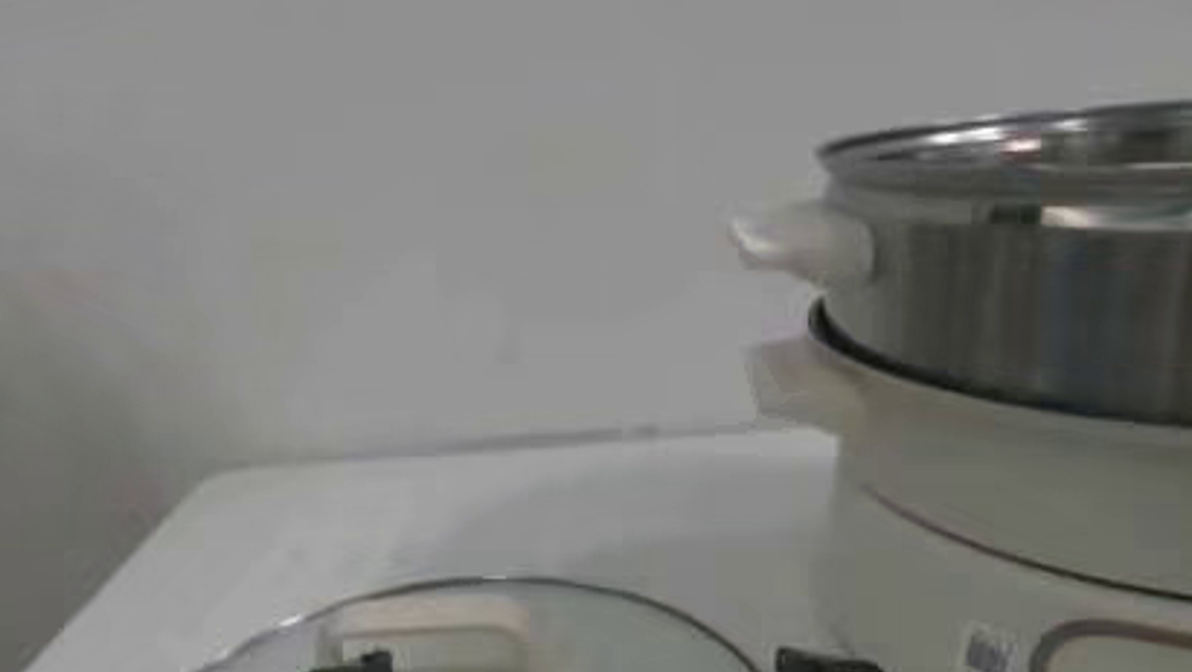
To grasp the cream plastic handle at x=803, y=242, what opening width is needed (millimeters)?
46
